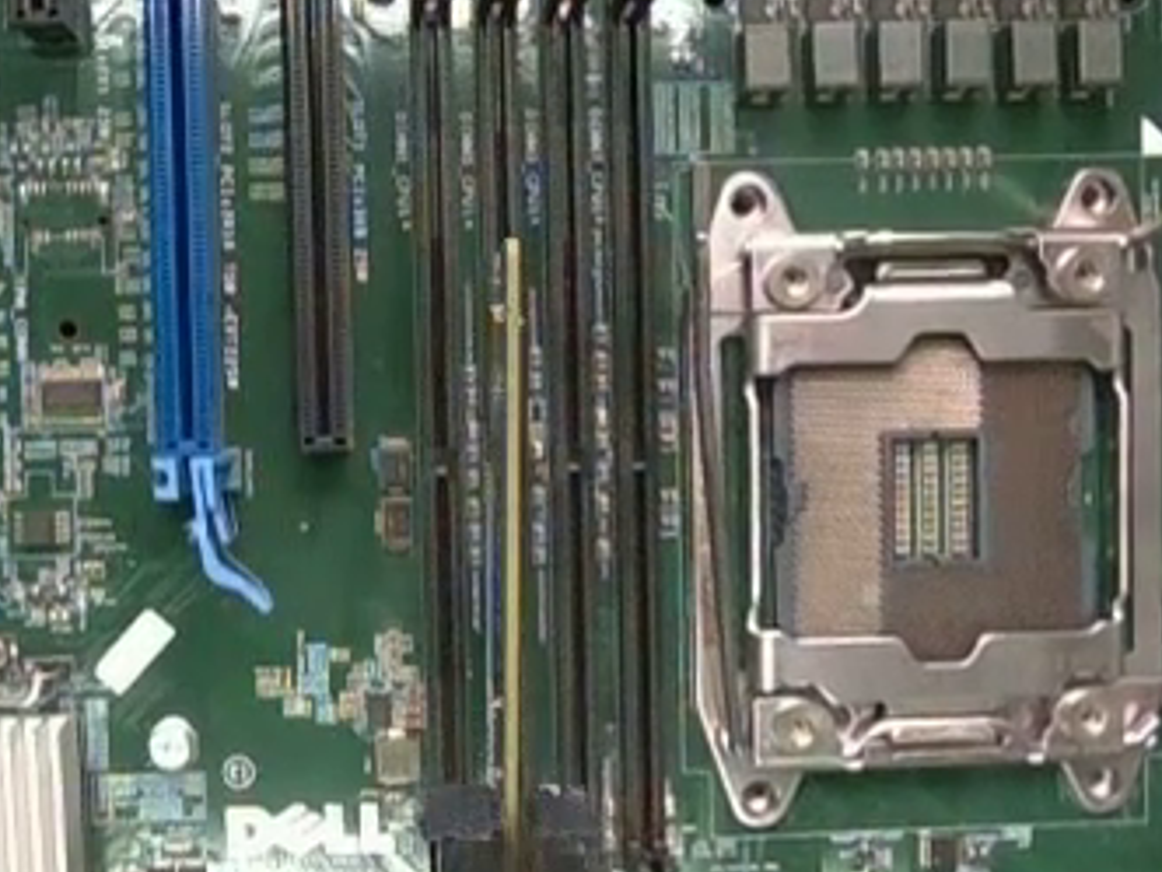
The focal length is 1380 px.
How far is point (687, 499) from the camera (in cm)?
21.8
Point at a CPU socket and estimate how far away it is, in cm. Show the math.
Position in the image: (929, 411)
Edges: (926, 236), (937, 764)
Apparent size = sqrt((937 - 926)^2 + (764 - 236)^2) = 528 px
Real size: about 8.3 cm
Distance = focal length * real size / apparent size = 1380 * 8.3 / 528 = 21.7 cm
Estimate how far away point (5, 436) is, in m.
0.216
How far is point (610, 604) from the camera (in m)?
0.217
